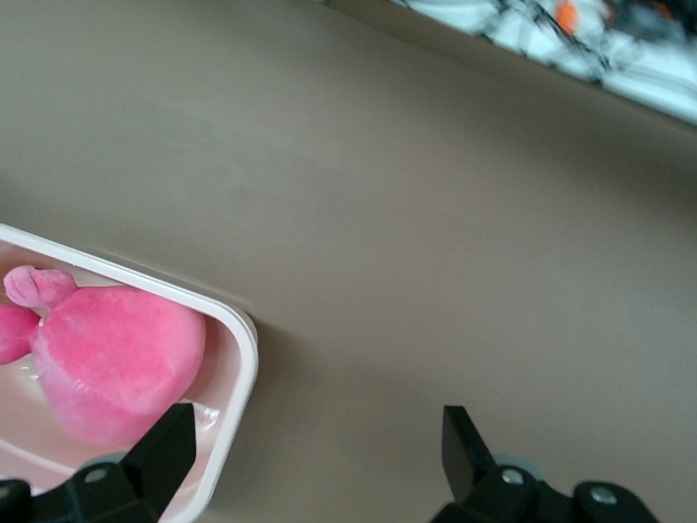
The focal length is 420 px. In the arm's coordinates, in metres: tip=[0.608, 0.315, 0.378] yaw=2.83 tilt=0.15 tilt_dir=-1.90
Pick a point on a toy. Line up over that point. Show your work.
Toy: pixel (114, 366)
Spot straight below the gripper: (339, 320)
Error right in the image ≈ -0.216 m
Error up in the image ≈ -0.030 m
Image right, in the arm's axes = (cos(yaw), sin(yaw)) = (cos(2.83), sin(2.83)) = (-0.952, 0.307)
Image up, in the arm's axes = (-sin(yaw), cos(yaw)) = (-0.307, -0.952)
Move = error right · image right + error up · image up = -0.216 · (-0.952, 0.307) + (-0.030) · (-0.307, -0.952) = (0.215, -0.038) m
Goal = tip + move = (0.608, 0.315) + (0.215, -0.038) = (0.823, 0.277) m
Distance to move = √(0.215² + (-0.038)²) = 0.218 m
Lined up already (within 0.02 m)? 0.218 ≥ 0.02, so no
